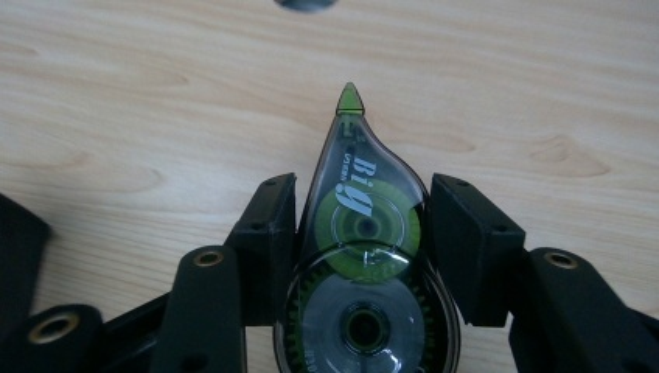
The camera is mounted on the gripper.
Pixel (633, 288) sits 0.142m from the camera.
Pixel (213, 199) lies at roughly 0.159m from the camera.
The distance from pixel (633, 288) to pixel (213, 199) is 0.187m.
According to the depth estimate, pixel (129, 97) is 0.188m from the camera.
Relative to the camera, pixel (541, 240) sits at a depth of 0.152m.
